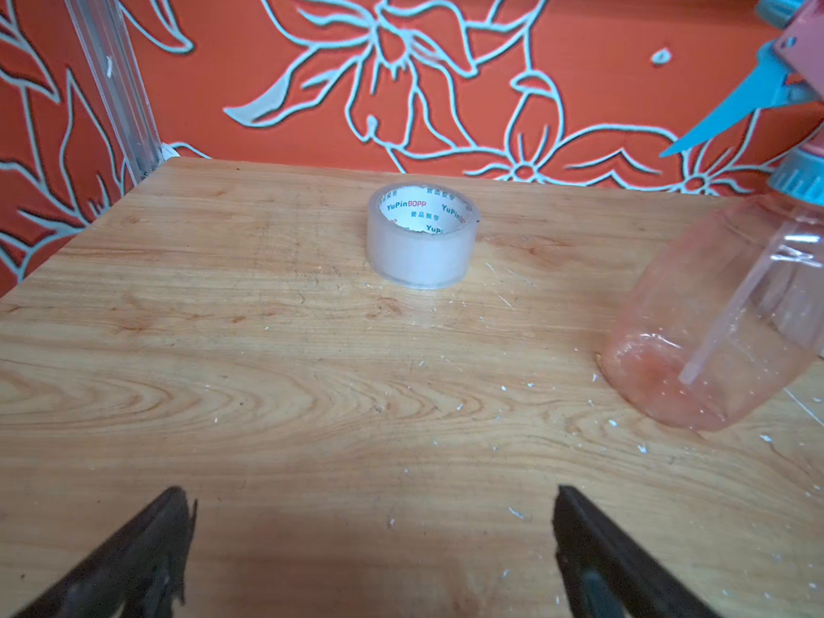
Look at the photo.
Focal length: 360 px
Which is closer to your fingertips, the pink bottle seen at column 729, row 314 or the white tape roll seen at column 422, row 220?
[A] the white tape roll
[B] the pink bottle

[B]

